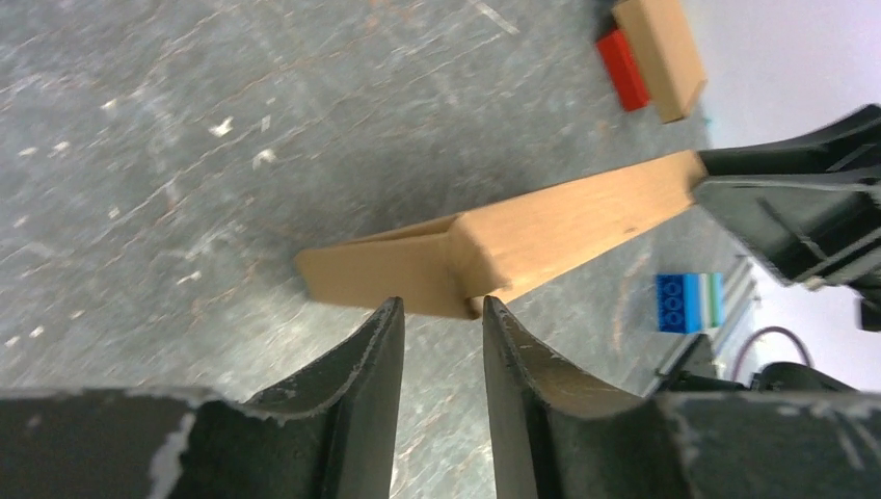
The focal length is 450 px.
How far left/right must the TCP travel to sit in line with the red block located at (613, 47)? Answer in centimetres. 16.6 centimetres to the right
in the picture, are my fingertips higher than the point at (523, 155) Nope
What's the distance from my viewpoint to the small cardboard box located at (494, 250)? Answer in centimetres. 14.4 centimetres
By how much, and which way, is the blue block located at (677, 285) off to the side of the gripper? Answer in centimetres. 25.3 centimetres to the right
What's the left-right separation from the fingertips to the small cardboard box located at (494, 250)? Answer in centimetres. 1.7 centimetres to the right
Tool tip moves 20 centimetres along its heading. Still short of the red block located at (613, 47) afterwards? Yep
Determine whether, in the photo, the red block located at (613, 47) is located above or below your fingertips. Above
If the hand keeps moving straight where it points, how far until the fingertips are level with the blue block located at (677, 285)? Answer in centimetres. 19.6 centimetres
